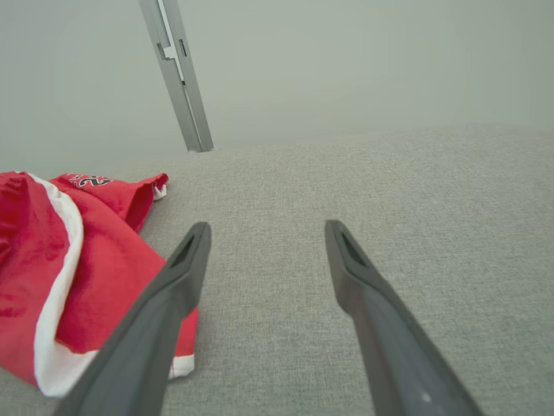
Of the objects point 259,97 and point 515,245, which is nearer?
point 515,245

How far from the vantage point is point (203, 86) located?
0.680 meters

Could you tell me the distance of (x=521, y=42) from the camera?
65.1cm

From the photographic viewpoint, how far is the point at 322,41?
2.083 ft

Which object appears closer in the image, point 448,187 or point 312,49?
point 448,187

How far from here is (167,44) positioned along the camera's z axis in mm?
622

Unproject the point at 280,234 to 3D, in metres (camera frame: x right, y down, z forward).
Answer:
(0.003, 0.024, 0.252)

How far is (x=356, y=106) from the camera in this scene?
72.2 centimetres

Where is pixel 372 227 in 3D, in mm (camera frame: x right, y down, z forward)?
(81, 17, 250)

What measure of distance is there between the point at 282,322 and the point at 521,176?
0.942 feet

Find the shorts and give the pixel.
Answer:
[4,243]

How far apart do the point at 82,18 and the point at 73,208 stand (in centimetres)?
59.1

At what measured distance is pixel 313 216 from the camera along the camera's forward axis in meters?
0.267

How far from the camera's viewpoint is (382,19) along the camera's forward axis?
0.617 meters

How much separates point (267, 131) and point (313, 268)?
58.9 cm

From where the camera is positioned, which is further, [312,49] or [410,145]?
[312,49]

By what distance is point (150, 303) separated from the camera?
7.3cm

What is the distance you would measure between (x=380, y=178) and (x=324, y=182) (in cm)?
5.8
